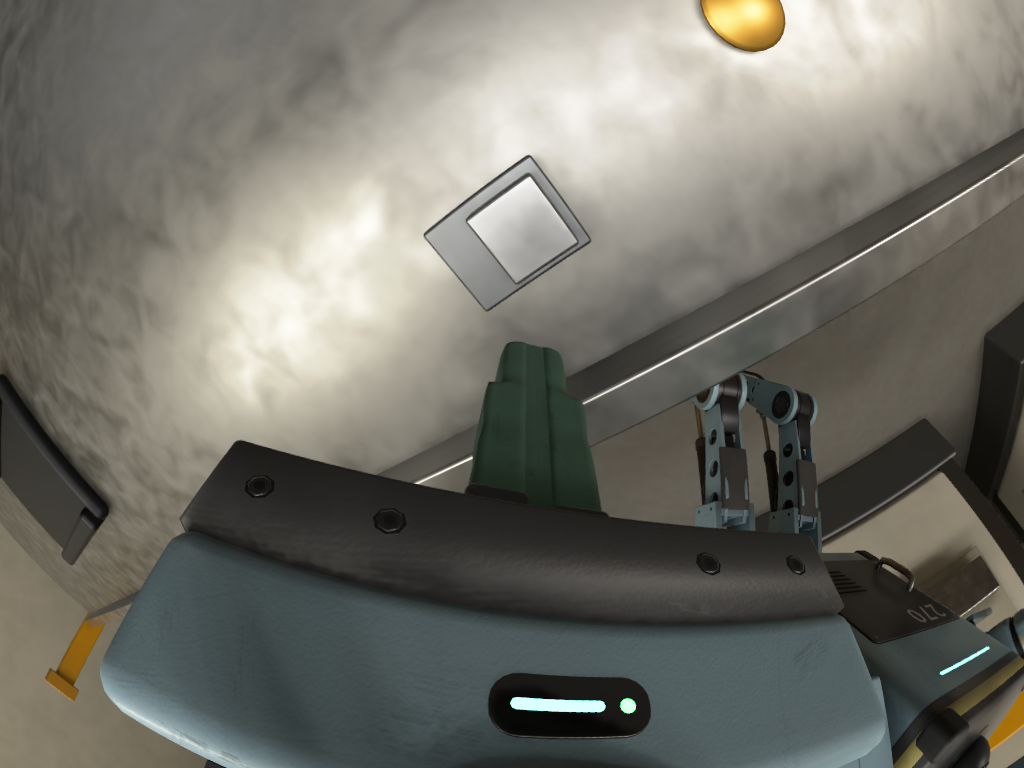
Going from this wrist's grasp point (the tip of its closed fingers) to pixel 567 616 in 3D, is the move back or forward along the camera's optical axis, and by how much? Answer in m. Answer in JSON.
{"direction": "back", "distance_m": 0.101}

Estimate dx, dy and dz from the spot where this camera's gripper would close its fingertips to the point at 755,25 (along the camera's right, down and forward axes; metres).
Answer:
(0.182, -0.271, 0.064)

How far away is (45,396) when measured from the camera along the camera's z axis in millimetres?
450

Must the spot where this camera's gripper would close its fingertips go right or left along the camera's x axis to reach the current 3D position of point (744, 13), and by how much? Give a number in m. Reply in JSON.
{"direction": "right", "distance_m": 0.172}

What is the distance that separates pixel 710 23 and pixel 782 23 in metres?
0.07

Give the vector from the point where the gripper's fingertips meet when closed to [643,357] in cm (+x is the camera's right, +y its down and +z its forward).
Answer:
(10.1, -1.6, 19.0)

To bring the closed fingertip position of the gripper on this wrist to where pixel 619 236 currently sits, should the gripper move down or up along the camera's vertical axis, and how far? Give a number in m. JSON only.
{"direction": "up", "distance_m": 0.112}

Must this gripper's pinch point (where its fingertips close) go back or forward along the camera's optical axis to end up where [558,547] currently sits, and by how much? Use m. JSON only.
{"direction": "back", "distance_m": 0.092}

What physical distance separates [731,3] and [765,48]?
0.146 ft

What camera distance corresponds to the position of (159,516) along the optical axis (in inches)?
22.36

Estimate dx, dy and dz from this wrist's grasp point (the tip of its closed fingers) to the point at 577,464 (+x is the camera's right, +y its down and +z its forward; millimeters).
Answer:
(9, 23, -55)

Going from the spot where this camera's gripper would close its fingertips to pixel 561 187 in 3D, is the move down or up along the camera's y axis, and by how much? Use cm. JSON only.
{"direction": "up", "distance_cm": 14.5}

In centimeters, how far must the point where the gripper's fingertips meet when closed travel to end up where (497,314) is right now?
22.0

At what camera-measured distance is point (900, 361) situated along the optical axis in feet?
4.19

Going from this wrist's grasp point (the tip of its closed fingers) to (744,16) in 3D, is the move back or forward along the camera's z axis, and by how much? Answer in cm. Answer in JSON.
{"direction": "forward", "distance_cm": 6.2}

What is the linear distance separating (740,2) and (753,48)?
40 mm

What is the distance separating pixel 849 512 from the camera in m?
1.40

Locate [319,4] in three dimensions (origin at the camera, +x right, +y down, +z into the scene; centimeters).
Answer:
(-15.2, -30.0, 22.7)

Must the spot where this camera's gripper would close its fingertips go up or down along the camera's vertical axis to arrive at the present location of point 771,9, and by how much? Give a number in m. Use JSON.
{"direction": "up", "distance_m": 0.288}

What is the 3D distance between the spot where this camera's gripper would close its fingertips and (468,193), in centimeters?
21.8
